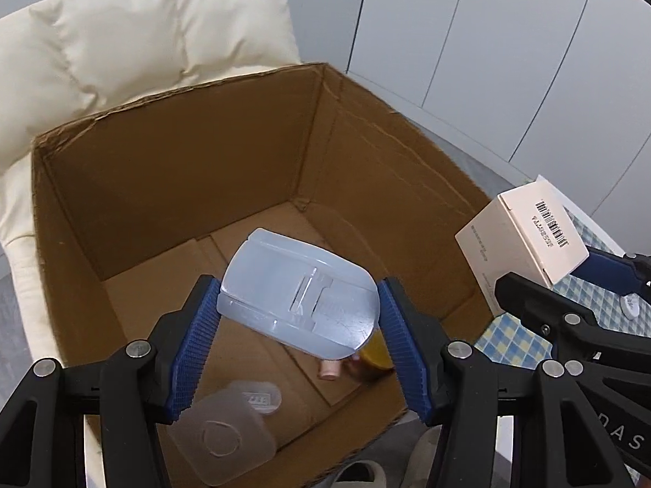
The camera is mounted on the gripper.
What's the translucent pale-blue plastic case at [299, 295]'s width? Approx. 1.4 in
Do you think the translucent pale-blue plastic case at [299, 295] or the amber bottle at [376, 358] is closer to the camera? The translucent pale-blue plastic case
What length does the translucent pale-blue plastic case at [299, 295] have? Approx. 2.3 in
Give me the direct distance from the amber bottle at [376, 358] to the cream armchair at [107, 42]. Approx. 18.6 in
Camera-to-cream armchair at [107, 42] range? Approx. 13.4 in
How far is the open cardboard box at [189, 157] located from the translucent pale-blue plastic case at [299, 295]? Approx. 9.4 in
